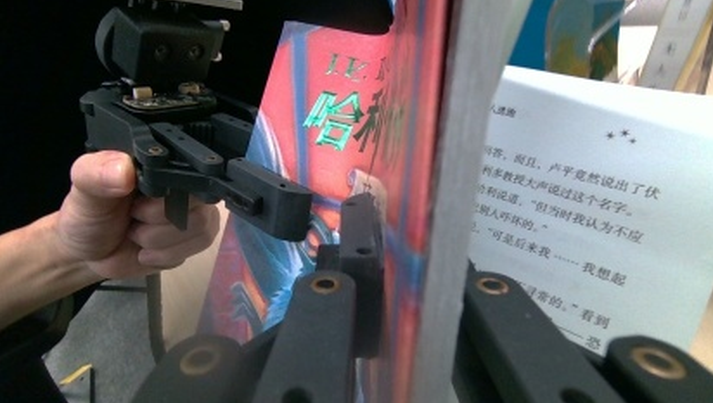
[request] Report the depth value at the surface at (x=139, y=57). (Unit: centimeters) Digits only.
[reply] 19.3
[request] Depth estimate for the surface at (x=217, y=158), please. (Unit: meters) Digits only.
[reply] 0.166
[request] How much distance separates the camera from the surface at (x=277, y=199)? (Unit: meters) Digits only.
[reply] 0.151
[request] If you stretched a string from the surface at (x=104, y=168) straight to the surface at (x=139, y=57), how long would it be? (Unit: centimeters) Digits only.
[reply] 6.2
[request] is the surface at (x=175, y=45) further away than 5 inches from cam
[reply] yes
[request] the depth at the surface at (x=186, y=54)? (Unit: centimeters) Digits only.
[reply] 21.2
